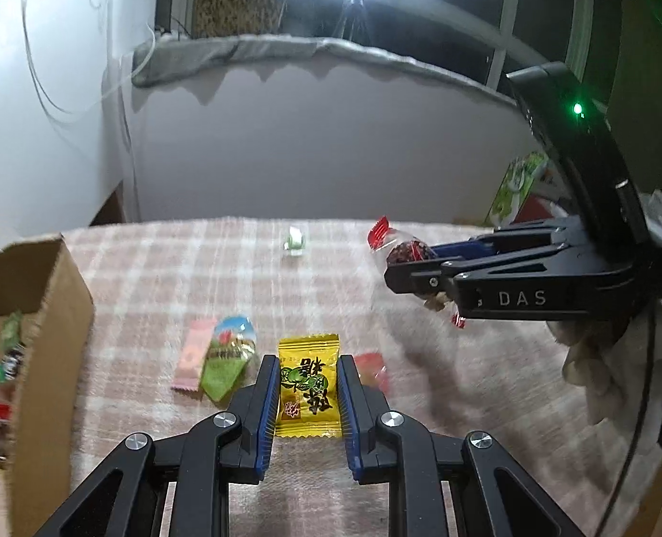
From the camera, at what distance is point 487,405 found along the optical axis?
0.557 ft

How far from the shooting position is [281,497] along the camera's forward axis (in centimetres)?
11.2

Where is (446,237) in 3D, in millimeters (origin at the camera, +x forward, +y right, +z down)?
(318, 131, -37)

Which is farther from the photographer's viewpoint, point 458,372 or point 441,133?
point 441,133

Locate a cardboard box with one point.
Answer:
(50, 315)

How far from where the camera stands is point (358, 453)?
2.65 inches

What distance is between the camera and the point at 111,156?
19.63 inches

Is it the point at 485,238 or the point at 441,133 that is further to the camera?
the point at 441,133

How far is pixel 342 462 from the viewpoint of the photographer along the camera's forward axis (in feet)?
0.44

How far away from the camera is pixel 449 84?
0.59 m

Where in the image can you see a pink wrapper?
[192, 360]

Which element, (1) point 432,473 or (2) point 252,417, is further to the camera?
(2) point 252,417

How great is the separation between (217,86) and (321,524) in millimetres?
694

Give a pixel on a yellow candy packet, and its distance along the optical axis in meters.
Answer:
(308,392), 0.111 meters

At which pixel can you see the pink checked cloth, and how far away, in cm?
[170, 267], 21.5 cm

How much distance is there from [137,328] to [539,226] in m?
0.28

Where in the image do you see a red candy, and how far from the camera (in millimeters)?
[373, 370], 169 millimeters

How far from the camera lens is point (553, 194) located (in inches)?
29.91

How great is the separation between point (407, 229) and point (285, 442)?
0.809ft

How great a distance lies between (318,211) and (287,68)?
380 millimetres

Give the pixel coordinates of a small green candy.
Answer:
[294, 240]

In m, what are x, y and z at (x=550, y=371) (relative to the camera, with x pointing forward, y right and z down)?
(0.198, 0.200, 0.087)

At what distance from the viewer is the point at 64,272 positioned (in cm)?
12.3
